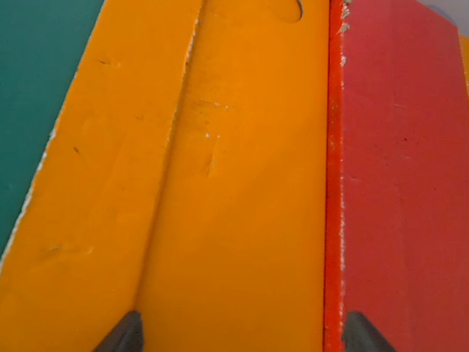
Q: Which way and how far, horizontally and vertically, to line the fingers up with the red box located at x=406, y=170, in millimeters?
A: To point right at the red box located at x=406, y=170, I need to shift 85 millimetres to the right and 12 millimetres up.
Q: How far does the hand have to reach forward to get level with the red box located at x=406, y=170, in millimeters?
A: In the gripper's forward direction, the gap from the tips to the red box located at x=406, y=170 measures 80 millimetres.
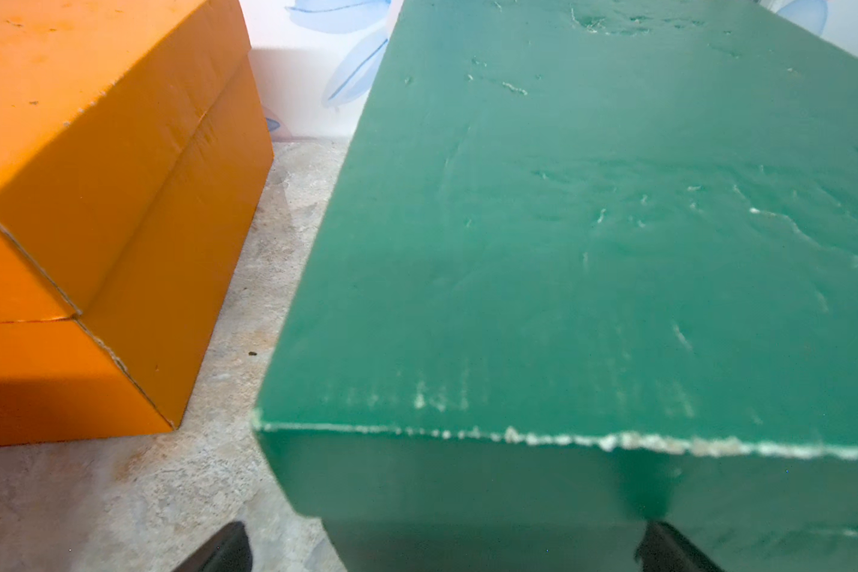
Q: Which way and how far, horizontally and vertically, to line the fingers up with the green shoebox located at x=654, y=204, in millimeters?
A: To point right at the green shoebox located at x=654, y=204, I need to shift 57 millimetres to the right and 62 millimetres up.
Q: How far does the hand have to reach forward to get level with the green shoebox located at x=654, y=204, in millimeters?
A: In the gripper's forward direction, the gap from the tips to the green shoebox located at x=654, y=204 measures 57 millimetres.
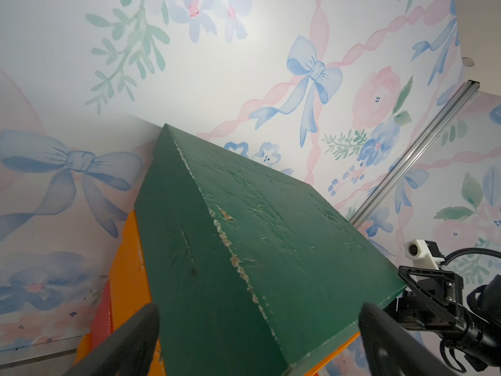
Q: How far does the hand have to reach forward to get level with the orange box located at x=125, y=276, in millimeters?
A: In the gripper's forward direction, the gap from the tips to the orange box located at x=125, y=276 measures 125 millimetres.
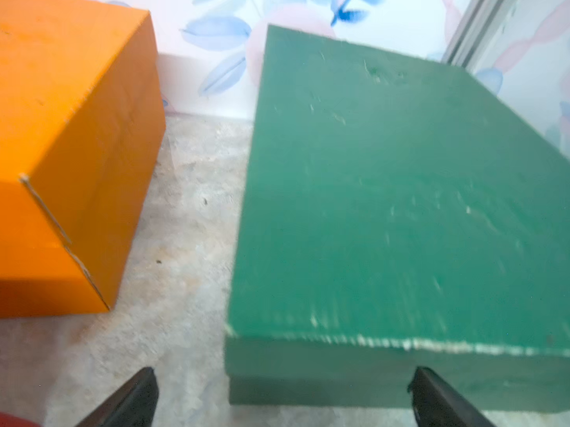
Q: How far does the hand have to reach forward to get level with the green shoebox located at x=441, y=209, in millimeters?
A: In the gripper's forward direction, the gap from the tips to the green shoebox located at x=441, y=209 measures 70 millimetres.
